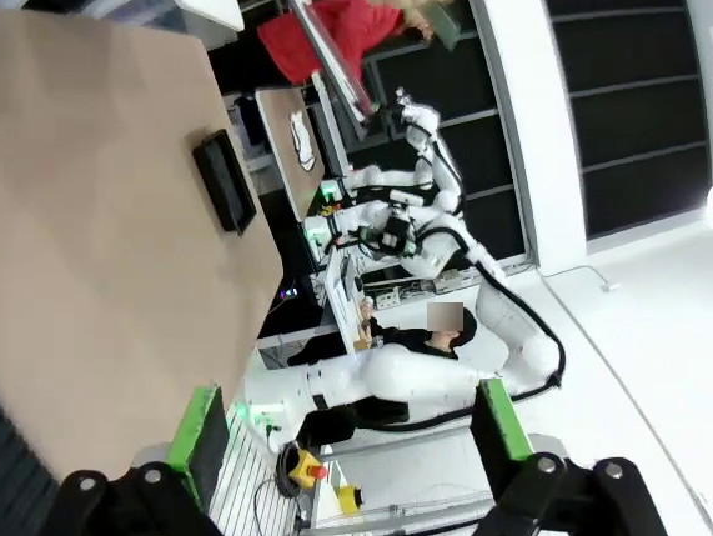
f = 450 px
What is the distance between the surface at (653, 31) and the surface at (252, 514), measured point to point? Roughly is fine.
5.8 m
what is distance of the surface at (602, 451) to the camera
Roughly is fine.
2.7 m
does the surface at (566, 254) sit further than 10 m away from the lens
No
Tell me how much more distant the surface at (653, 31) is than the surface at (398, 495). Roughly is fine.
0.9 m
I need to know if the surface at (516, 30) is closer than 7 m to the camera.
Yes
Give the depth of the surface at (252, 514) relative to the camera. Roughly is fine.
0.9 m
